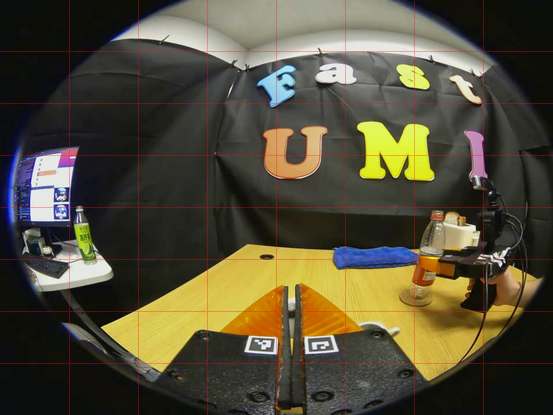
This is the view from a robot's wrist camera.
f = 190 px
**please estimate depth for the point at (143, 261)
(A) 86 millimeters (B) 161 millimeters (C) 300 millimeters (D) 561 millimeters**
D

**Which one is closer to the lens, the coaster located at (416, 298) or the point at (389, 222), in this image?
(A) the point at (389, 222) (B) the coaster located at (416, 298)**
B

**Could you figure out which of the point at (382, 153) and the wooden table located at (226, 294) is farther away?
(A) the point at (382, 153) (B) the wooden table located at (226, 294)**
A

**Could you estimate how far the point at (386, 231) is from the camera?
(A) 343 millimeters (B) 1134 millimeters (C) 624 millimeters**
C

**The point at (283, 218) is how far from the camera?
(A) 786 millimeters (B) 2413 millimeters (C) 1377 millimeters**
A

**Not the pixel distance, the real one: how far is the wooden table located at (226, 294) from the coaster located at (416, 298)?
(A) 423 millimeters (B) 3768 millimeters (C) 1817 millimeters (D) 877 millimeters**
A

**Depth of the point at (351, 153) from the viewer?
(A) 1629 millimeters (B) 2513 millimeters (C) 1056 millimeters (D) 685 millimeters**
D

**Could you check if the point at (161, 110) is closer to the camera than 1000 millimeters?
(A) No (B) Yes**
B

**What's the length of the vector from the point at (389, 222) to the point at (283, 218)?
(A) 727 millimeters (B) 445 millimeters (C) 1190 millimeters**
B

